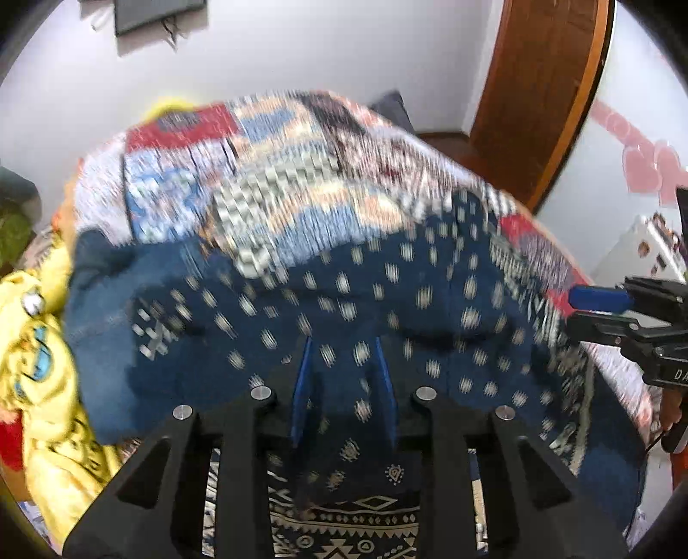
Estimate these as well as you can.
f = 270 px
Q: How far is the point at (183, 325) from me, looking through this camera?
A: Measured from the camera, the point at (183, 325) is 18.9 cm away.
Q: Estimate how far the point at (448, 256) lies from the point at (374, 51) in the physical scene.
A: The vector from the point at (374, 51) to the point at (448, 256) has a length of 142.6 cm.
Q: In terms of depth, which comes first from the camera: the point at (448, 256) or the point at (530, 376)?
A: Looking at the point at (448, 256) and the point at (530, 376), the camera sits closer to the point at (530, 376).
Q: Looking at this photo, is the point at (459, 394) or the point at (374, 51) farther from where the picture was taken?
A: Between the point at (374, 51) and the point at (459, 394), the one that lies farther from the camera is the point at (374, 51).
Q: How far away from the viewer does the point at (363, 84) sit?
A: The range from the camera to the point at (363, 84) is 118.7 cm.
